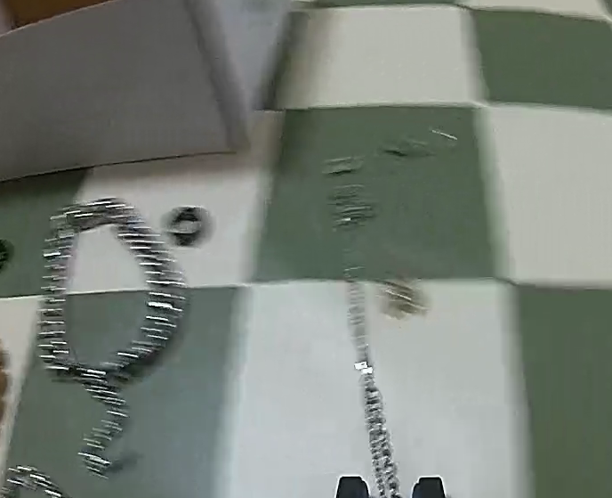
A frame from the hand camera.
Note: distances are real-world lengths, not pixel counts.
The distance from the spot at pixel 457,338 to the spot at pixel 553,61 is 13.4 centimeters.
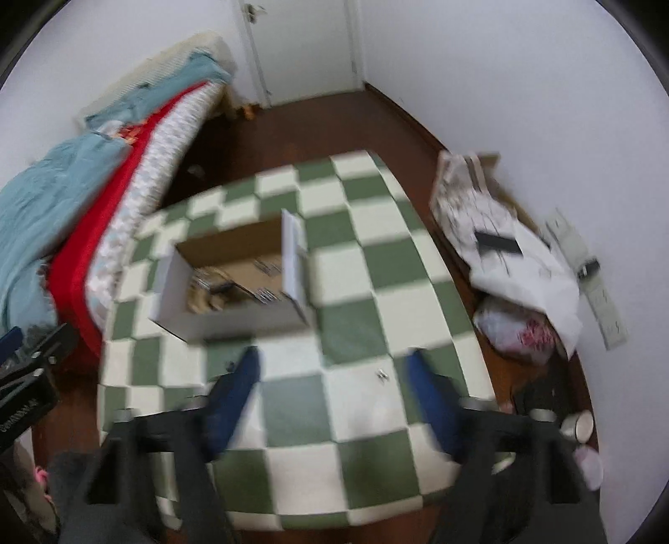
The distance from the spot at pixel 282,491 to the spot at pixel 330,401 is 11.2 centimeters.
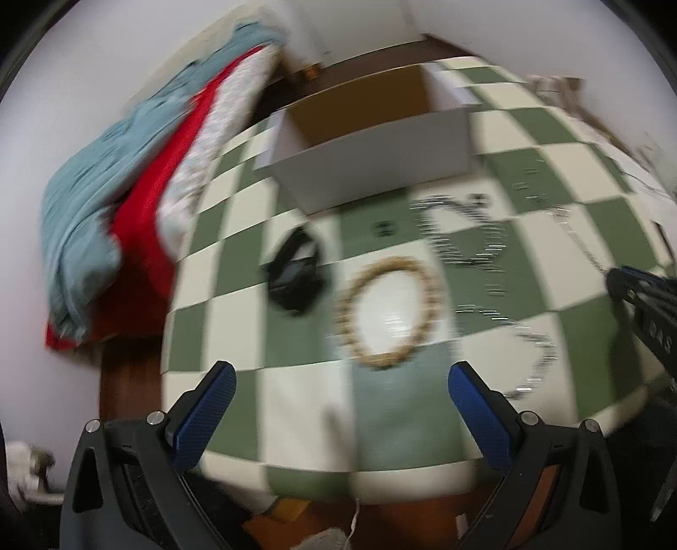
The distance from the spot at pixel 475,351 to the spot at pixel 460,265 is 5.9 centimeters.
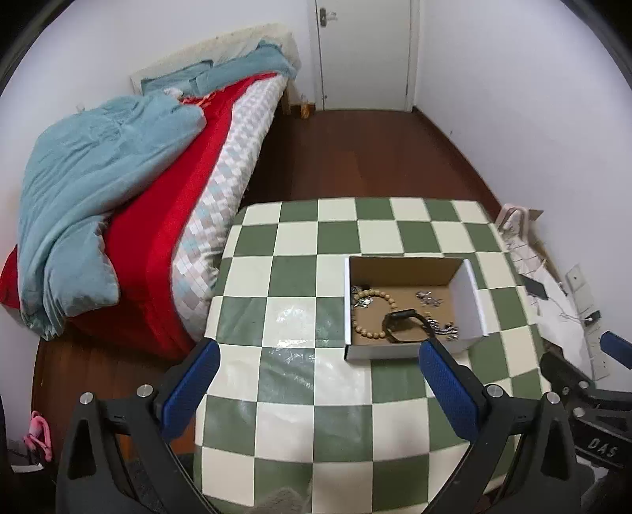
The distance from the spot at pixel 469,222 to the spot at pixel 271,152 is 132.8 centimeters.
